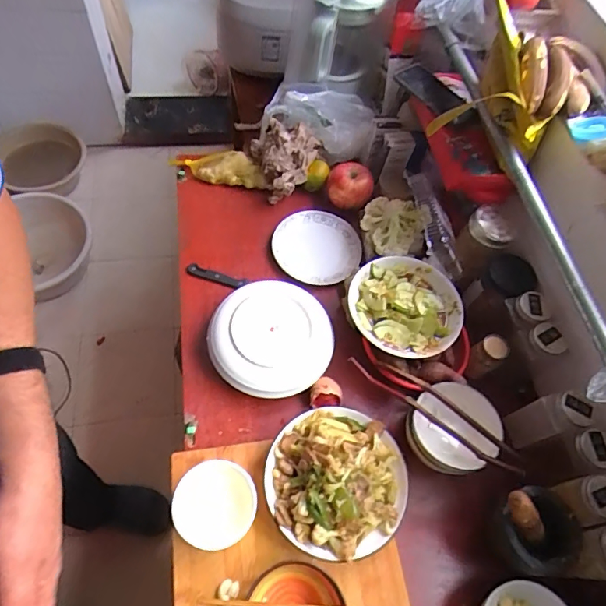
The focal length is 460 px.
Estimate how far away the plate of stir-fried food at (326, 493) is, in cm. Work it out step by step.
Edge pixels: (333, 406), (333, 561)
Real size: about 21.2 cm
Size in pixels = 561 - 406 = 155 px
Distance = focal length * real size / size in pixels = 460 * 21.2 / 155 = 62.9 cm
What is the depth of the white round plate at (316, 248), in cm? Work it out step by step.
Edge pixels: (270, 248), (362, 248)
Real size: about 17.6 cm
Size in pixels = 362 - 270 = 92 px
Distance = focal length * real size / size in pixels = 460 * 17.6 / 92 = 88.0 cm
